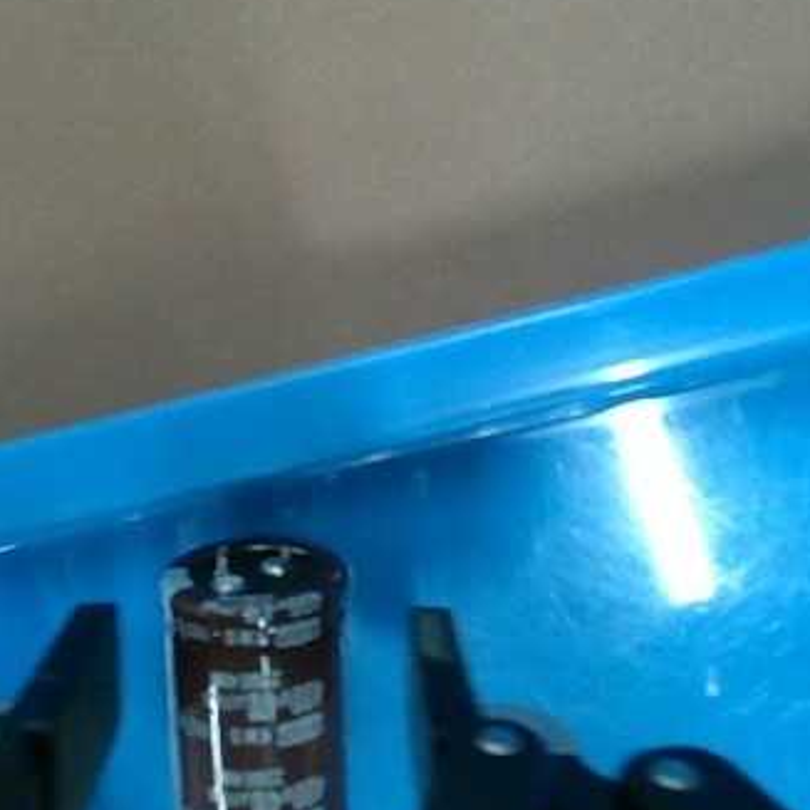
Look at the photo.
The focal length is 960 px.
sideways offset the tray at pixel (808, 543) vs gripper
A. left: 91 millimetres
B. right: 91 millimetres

B

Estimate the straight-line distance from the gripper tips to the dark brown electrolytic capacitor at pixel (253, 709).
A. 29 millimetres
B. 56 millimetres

A

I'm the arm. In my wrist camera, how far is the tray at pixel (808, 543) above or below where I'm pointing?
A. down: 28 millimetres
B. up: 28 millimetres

B

